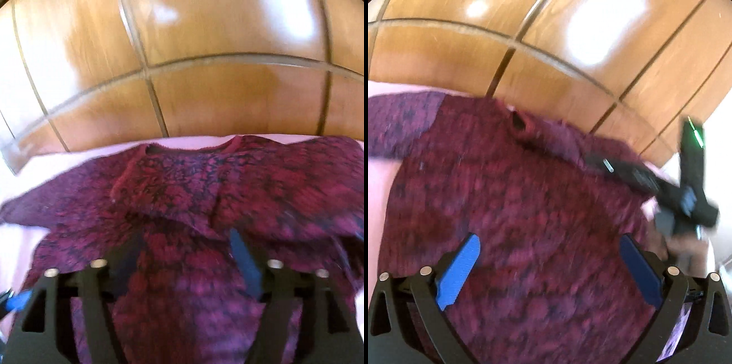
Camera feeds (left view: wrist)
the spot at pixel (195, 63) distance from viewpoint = 11.9 inches
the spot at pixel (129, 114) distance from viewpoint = 15.8 inches
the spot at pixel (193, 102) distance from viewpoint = 14.5 inches
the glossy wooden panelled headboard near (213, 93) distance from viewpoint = 13.6 inches
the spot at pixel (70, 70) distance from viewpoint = 12.5 inches
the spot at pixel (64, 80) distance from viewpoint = 13.3 inches
